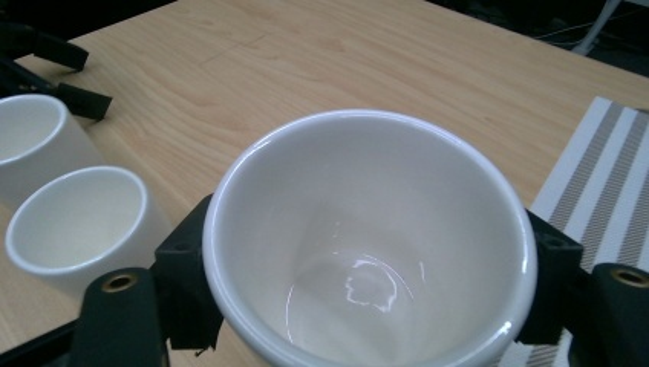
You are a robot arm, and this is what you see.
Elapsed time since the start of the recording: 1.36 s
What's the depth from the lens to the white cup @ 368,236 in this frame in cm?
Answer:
11.0 centimetres
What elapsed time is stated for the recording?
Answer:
1.36 s
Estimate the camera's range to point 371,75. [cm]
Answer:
35.3 centimetres
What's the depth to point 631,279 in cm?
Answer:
6.2 centimetres
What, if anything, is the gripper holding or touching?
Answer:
The gripper is holding a white, round, open-topped vessel.
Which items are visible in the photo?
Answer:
White cups, a striped mat, a wooden table and black gripper parts.
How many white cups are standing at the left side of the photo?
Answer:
There are two white cups at the left side.
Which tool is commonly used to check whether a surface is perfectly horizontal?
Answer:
A spirit level.
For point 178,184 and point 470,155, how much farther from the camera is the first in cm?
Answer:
17.8 centimetres
